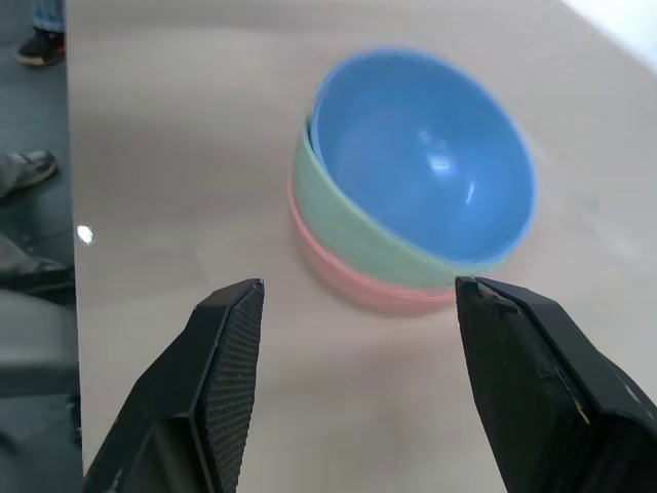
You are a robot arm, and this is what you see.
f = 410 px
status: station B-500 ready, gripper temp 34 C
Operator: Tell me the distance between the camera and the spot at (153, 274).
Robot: 23.9 cm.
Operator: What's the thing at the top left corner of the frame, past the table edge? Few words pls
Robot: a person's dark shoe
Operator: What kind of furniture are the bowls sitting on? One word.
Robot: table
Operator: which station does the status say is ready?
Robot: The status says station B-500 is ready.
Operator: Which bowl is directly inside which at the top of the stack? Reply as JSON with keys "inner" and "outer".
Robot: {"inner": "blue bowl", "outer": "green bowl"}
